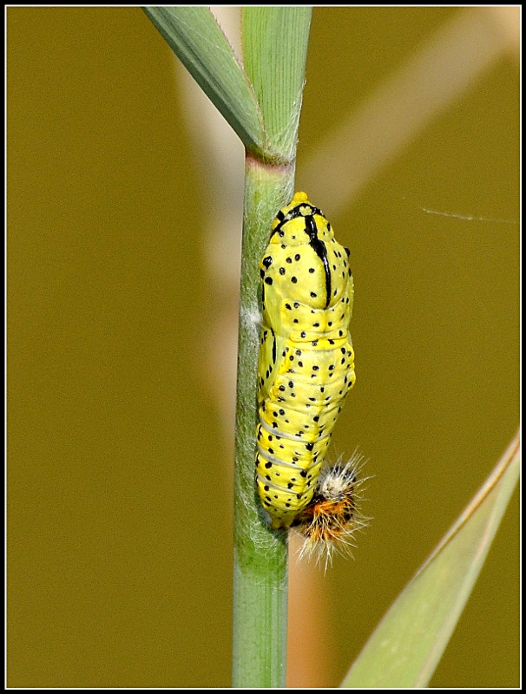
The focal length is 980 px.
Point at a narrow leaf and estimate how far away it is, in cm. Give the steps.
Pixel: (436, 592)
Endpoints: (377, 687), (517, 434)
Size in pixels = √((517 − 377)² + (687 − 434)²) = 289 px
Actual size ≈ 2.2 cm
Distance = focal length × actual size / size in pixels = 980 × 2.2 / 289 = 7.5 cm
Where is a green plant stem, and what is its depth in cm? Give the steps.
Pixel: (250, 517)
Endpoints: (254, 161), (259, 686)
Size in pixels = √((259 − 254)² + (686 − 161)²) = 525 px
Actual size ≈ 3.7 cm
Distance = focal length × actual size / size in pixels = 980 × 3.7 / 525 = 6.9 cm
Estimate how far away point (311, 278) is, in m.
0.07
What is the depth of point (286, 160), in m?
0.06
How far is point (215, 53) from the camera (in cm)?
5.7
